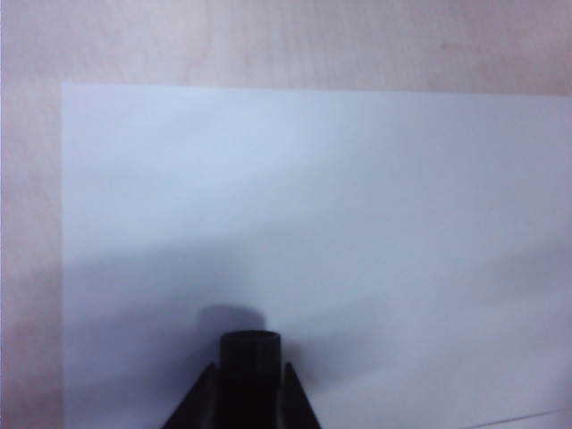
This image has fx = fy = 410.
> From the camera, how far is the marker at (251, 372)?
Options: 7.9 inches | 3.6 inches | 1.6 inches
3.6 inches
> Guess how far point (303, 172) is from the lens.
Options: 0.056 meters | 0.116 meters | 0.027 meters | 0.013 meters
0.116 meters
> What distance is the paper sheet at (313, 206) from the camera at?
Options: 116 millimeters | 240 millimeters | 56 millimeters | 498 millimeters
116 millimeters
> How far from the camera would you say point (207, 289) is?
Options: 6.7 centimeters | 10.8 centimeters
10.8 centimeters
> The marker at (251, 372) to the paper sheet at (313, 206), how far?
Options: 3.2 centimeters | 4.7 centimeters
4.7 centimeters
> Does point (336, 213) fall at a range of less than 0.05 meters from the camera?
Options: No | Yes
No
